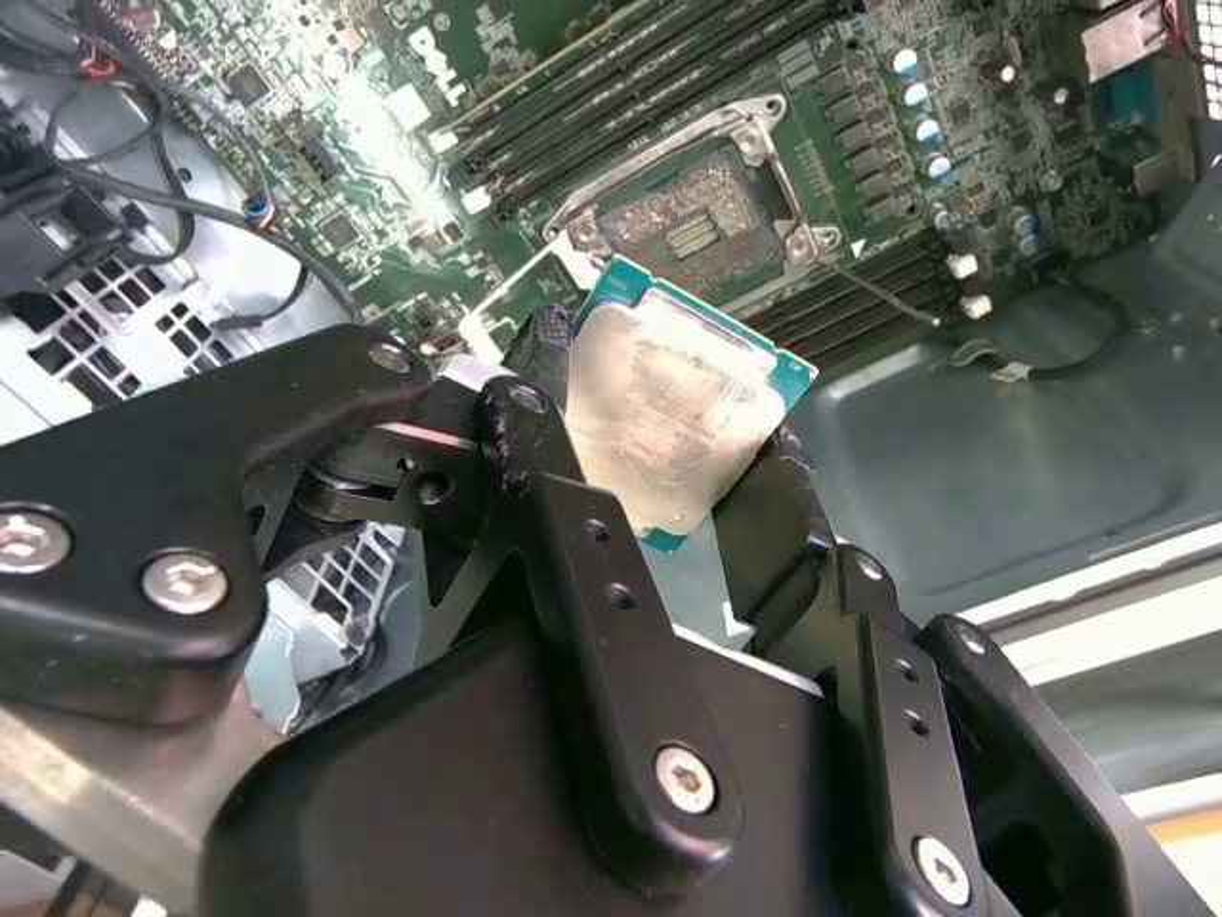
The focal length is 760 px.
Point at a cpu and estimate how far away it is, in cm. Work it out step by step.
Position in the image: (659, 409)
Edge pixels: (569, 357), (747, 464)
Size in pixels = √((747 − 569)² + (464 − 357)²) = 208 px
True size ≈ 4.1 cm
Distance = focal length × true size / size in pixels = 760 × 4.1 / 208 = 15.0 cm
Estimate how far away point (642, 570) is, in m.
0.085
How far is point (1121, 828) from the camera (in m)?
0.086
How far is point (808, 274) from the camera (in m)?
0.308
